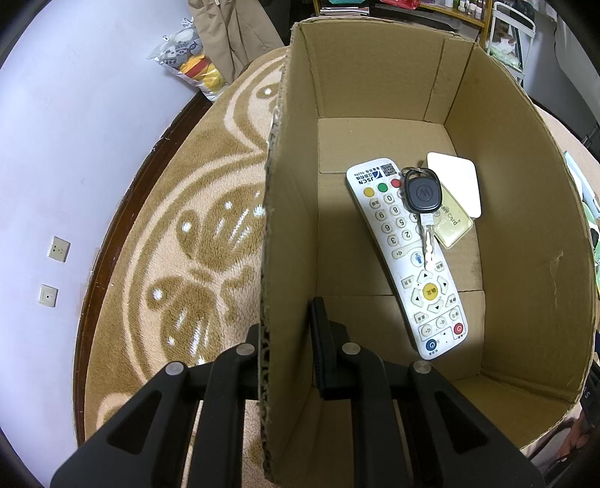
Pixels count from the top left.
1. Looking at this photo, is point (229, 335) farther from the camera than the white remote control?
Yep
2. Distance of the white square card from the lens? (in m) Answer in a sentence.
The depth is 0.140 meters.
3. Find the distance between point (417, 86) and the camera. (in m) Answer in a sentence.
The camera is 0.145 meters from point (417, 86).
4. Can you see the yellowish card?
Yep
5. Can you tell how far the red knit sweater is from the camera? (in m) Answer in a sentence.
I can't see the red knit sweater here.
